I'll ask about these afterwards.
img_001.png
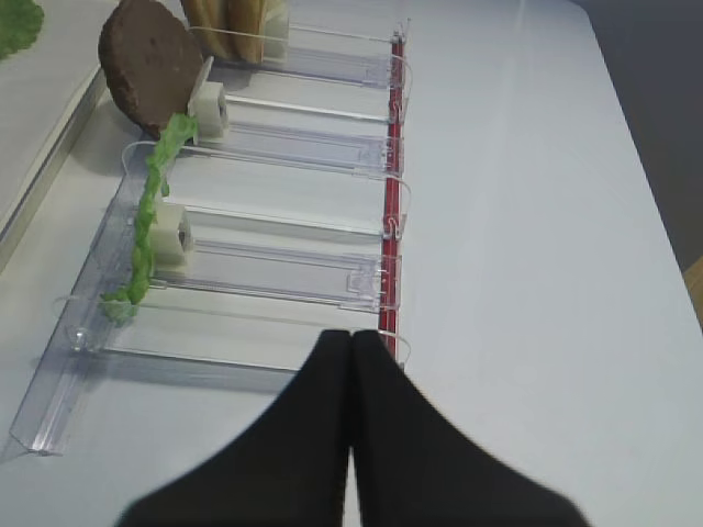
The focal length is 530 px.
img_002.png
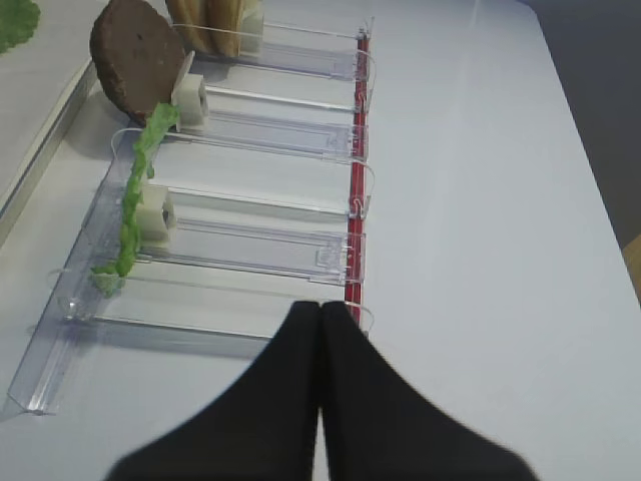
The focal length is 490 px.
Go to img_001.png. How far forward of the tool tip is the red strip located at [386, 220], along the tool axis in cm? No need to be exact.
approx. 25 cm
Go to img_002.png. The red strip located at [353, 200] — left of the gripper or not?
no
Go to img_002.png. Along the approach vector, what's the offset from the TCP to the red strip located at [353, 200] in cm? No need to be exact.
approx. 25 cm
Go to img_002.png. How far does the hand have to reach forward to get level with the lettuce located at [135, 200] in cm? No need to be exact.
approx. 12 cm
